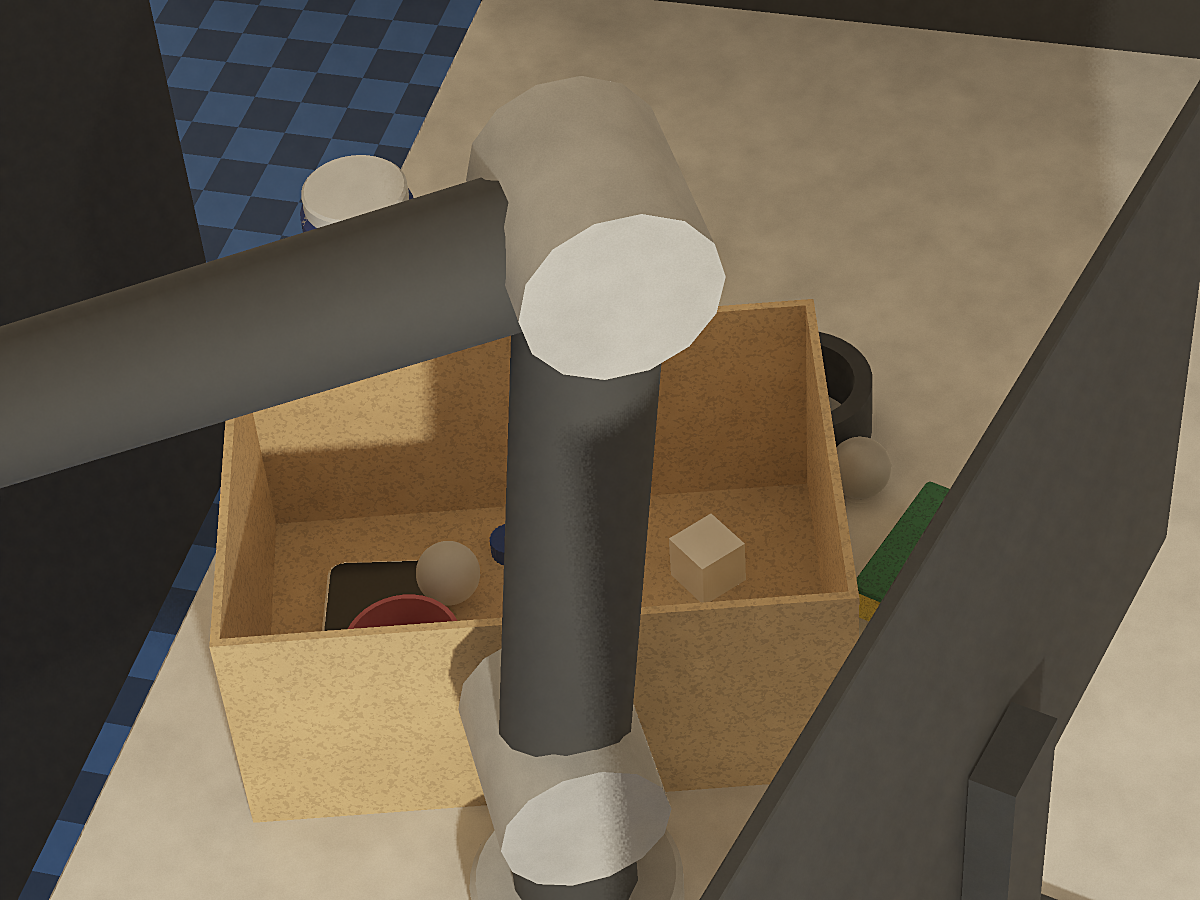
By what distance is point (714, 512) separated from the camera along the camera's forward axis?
1863mm

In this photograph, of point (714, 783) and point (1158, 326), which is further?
point (714, 783)

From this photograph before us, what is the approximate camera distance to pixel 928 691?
122.3 centimetres

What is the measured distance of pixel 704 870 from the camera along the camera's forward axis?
1.66 m

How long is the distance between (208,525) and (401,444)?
983 millimetres

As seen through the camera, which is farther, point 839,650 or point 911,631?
point 839,650

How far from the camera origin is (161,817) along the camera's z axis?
67.34 inches

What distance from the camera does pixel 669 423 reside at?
71.99 inches

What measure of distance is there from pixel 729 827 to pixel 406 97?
1.73 metres

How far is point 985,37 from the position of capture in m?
2.22

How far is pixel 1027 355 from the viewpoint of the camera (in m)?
1.96

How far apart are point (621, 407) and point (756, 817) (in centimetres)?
30.0

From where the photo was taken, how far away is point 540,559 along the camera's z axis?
1381mm

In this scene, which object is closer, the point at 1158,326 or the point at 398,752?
the point at 1158,326

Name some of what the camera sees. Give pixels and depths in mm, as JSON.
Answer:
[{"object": "ball", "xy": [863, 467], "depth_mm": 1837}]

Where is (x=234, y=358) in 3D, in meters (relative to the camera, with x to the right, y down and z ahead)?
(-0.171, -0.043, 1.266)

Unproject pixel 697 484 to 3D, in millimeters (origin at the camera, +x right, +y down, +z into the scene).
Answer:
(67, 24, 1872)

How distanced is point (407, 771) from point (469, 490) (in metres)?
0.26
